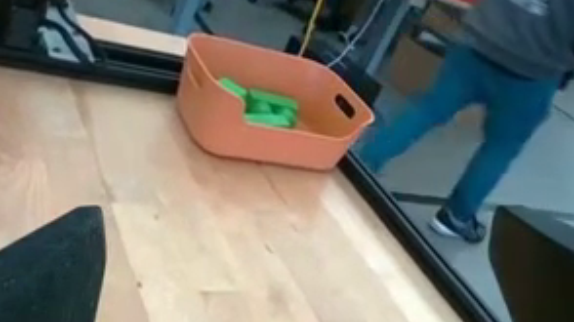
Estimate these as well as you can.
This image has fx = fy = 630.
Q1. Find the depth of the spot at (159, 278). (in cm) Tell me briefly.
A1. It's 45.5 cm away.

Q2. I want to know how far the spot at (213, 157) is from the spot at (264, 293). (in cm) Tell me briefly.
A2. 18.7 cm or so.

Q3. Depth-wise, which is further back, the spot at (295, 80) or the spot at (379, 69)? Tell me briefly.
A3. The farther one is the spot at (379, 69).

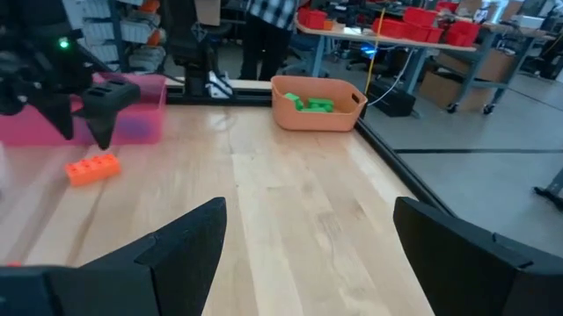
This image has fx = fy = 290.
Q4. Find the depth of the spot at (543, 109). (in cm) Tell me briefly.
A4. It's 380.4 cm away.

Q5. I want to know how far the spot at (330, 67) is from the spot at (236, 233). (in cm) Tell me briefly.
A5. 384.2 cm or so.

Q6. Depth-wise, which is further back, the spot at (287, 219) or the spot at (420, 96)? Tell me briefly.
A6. The farther one is the spot at (420, 96).

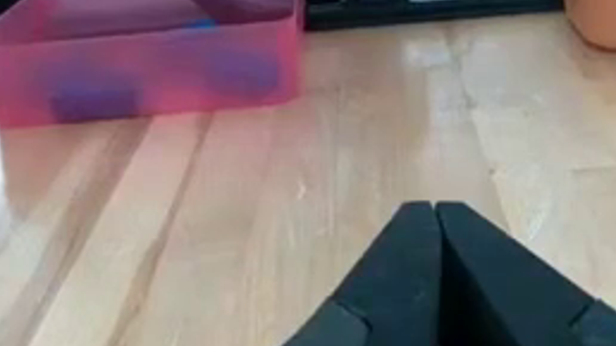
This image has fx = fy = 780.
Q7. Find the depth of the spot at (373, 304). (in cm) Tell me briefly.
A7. It's 7.4 cm away.

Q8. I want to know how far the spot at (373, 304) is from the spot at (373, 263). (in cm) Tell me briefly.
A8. 1.0 cm or so.

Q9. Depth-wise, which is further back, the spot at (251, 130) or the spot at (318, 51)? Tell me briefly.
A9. The farther one is the spot at (318, 51).

